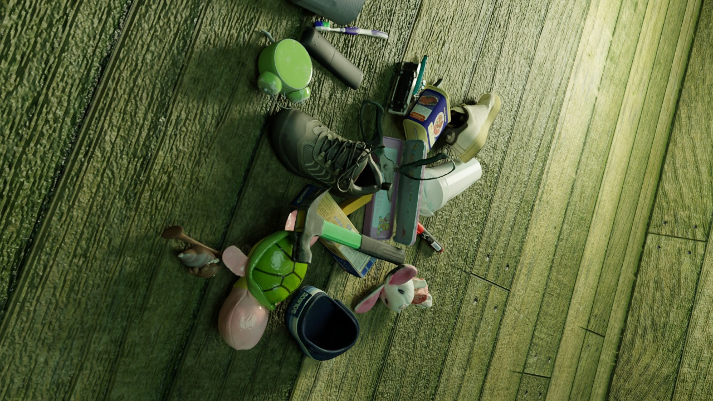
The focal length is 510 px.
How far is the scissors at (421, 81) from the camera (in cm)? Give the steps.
Edges: (425, 55), (408, 112)
Actual size across the line of sight ≈ 12.8 cm
Size in pixels = √((425 - 408)² + (112 - 55)²) = 59 px
Distance = focal length · actual size / size in pixels = 510 · 12.8 / 59 = 110.6 cm
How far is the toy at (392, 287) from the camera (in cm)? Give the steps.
Edges: (353, 310), (432, 297)
Actual size across the line of sight ≈ 16.8 cm
Size in pixels = √((432 - 353)² + (310 - 297)²) = 80 px
Distance = focal length · actual size / size in pixels = 510 · 16.8 / 80 = 107.1 cm
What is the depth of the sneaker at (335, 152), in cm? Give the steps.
Edges: (268, 127), (388, 185)
Actual size across the line of sight ≈ 22.3 cm
Size in pixels = √((388 - 268)² + (185 - 127)²) = 133 px
Distance = focal length · actual size / size in pixels = 510 · 22.3 / 133 = 85.5 cm
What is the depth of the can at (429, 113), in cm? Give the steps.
Edges: (438, 87), (407, 139)
Actual size across the line of sight ≈ 12.6 cm
Size in pixels = √((438 - 407)² + (139 - 87)²) = 61 px
Distance = focal length · actual size / size in pixels = 510 · 12.6 / 61 = 105.3 cm
